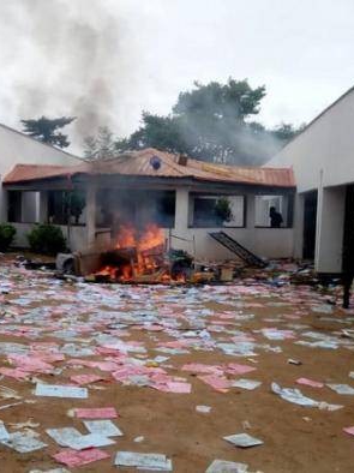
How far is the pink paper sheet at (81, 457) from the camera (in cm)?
336.9
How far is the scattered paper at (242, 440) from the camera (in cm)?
372.3
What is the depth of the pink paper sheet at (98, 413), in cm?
408.2
